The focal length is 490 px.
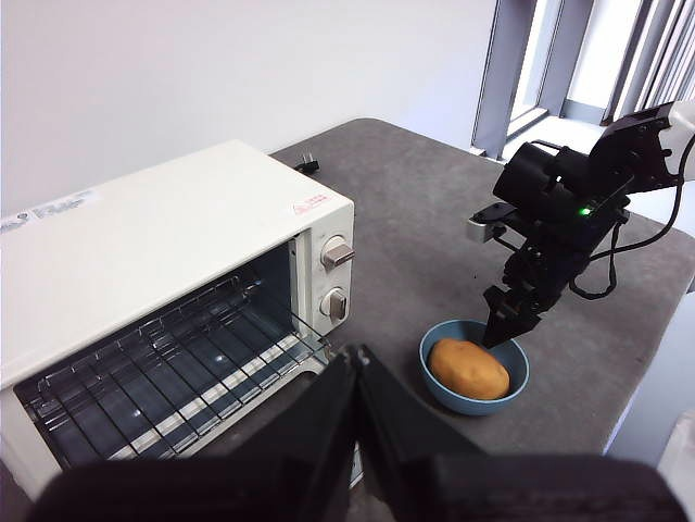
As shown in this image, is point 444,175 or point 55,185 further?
point 444,175

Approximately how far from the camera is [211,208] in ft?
1.648

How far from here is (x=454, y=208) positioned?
921 mm

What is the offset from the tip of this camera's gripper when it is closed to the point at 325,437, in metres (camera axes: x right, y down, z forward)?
(-0.006, 0.000, -0.040)

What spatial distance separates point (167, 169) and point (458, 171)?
647 millimetres

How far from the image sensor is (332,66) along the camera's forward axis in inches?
44.34

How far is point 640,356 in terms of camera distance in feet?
2.112

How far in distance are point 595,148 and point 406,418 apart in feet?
1.453

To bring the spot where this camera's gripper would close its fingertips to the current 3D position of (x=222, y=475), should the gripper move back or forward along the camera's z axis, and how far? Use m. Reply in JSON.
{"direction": "back", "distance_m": 0.069}

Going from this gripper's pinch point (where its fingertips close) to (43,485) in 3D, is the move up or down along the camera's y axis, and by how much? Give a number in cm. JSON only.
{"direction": "down", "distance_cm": 14.6}

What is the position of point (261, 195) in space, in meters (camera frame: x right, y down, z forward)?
(-0.101, -0.072, 0.527)

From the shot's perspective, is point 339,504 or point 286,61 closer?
point 339,504

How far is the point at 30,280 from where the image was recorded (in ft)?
1.329

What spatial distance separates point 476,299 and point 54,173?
66.4 cm

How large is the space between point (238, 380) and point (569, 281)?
36.2 centimetres

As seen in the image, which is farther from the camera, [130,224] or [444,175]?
[444,175]

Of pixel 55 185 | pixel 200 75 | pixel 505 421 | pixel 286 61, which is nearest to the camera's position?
pixel 505 421

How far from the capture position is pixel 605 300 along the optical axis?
28.58 inches

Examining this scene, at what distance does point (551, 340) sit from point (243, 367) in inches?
15.85

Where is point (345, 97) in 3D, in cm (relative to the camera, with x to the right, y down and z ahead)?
(-2.4, -40.4, 120.9)

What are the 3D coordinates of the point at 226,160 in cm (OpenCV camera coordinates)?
(-15.4, -12.1, 58.8)

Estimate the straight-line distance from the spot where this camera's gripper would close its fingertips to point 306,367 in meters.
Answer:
0.476

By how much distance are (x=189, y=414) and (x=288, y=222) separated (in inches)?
8.53

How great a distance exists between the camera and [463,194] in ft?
3.159

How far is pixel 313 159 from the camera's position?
1.070 meters

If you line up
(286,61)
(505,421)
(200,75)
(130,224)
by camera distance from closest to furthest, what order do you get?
(130,224), (505,421), (200,75), (286,61)

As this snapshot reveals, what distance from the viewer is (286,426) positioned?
87 millimetres
